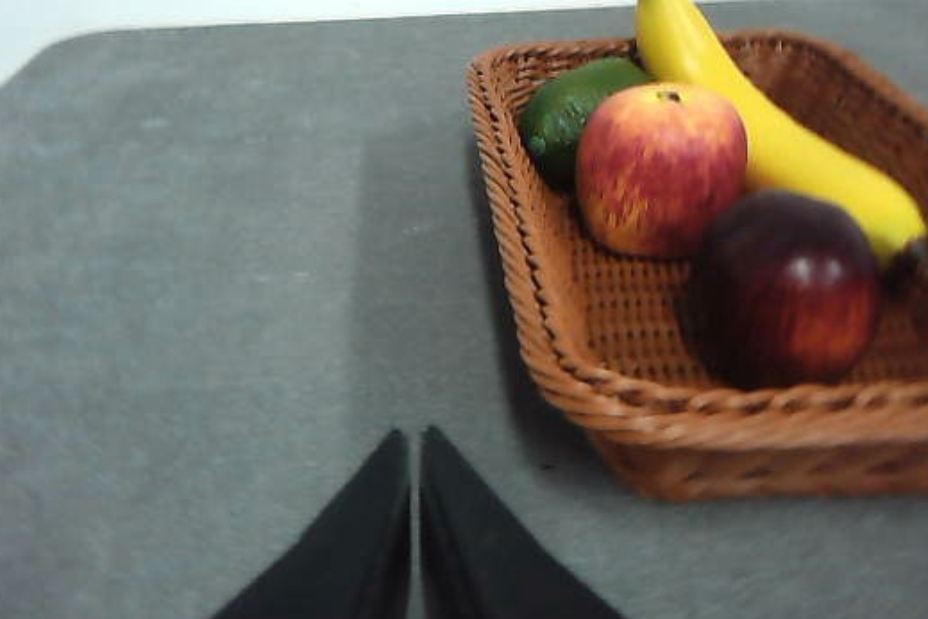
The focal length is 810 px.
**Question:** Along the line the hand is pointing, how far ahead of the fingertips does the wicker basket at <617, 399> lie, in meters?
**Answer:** 0.081 meters

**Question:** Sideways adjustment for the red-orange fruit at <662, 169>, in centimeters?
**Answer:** right by 9.5 centimeters

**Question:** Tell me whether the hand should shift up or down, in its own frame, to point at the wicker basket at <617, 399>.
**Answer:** down

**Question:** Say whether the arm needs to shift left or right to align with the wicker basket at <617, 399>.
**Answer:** right

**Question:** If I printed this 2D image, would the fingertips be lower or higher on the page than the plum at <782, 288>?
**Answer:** lower

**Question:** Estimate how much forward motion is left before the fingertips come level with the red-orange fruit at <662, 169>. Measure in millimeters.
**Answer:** 205 millimeters

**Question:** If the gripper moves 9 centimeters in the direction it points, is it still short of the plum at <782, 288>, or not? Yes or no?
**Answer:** yes

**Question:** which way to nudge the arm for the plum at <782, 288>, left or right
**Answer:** right

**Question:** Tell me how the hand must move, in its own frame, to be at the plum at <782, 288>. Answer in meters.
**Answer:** right by 0.113 meters / down by 0.028 meters / forward by 0.130 meters

